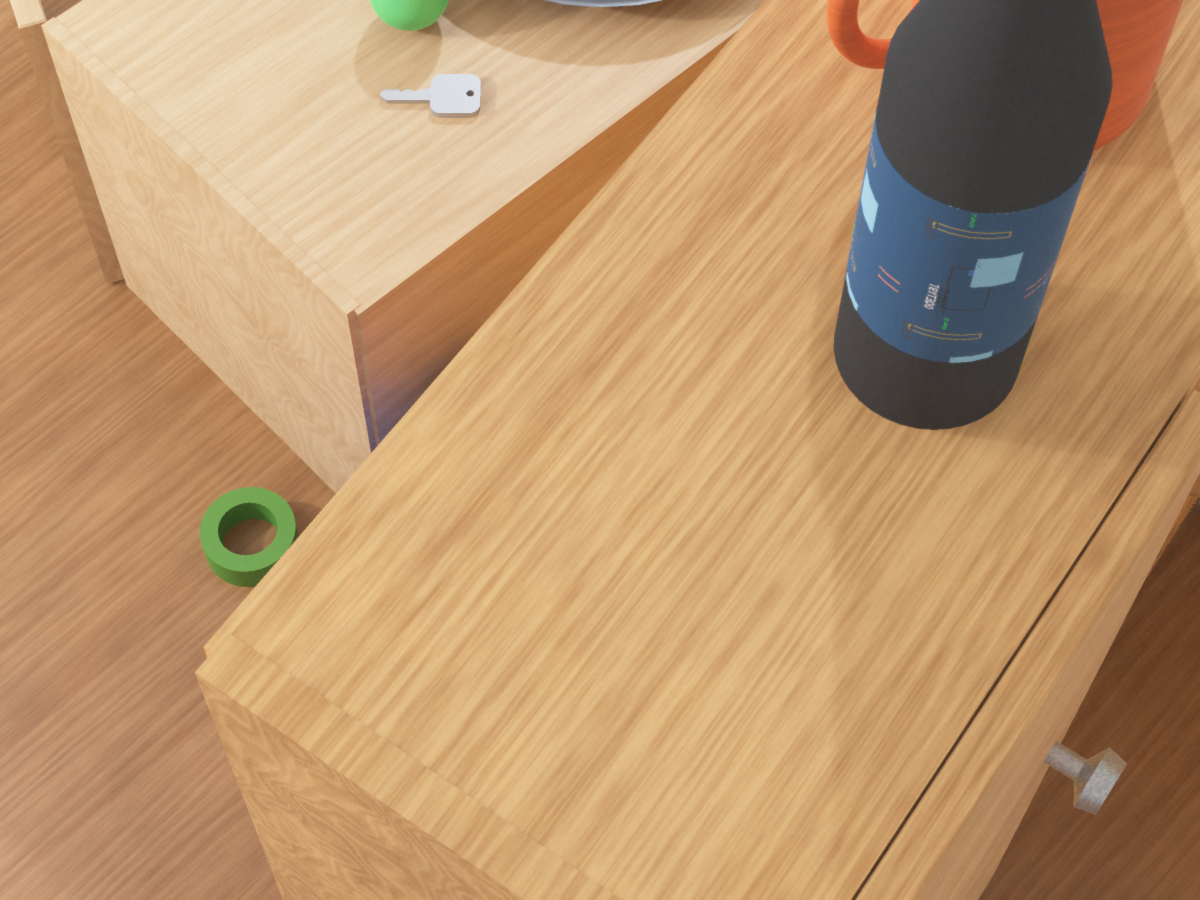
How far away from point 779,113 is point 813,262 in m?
0.063

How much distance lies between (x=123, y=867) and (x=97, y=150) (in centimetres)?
37.0

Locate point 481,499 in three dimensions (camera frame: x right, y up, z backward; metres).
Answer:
(-0.037, -0.015, -0.661)

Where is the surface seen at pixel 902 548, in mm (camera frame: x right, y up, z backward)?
(92, -30, -654)

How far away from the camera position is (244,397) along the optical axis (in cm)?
120.9

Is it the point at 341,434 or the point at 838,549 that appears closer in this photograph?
the point at 838,549

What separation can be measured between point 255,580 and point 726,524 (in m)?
0.545

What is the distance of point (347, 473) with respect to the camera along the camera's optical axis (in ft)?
3.750

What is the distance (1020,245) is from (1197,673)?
608mm

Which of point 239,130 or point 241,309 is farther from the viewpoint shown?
point 241,309

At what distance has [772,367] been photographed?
686mm

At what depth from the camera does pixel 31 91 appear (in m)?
1.326

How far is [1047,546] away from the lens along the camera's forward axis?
654mm

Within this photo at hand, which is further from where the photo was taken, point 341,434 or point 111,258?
point 111,258

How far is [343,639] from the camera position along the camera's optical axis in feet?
2.091

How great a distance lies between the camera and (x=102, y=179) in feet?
3.770

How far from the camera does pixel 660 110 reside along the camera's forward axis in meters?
1.056
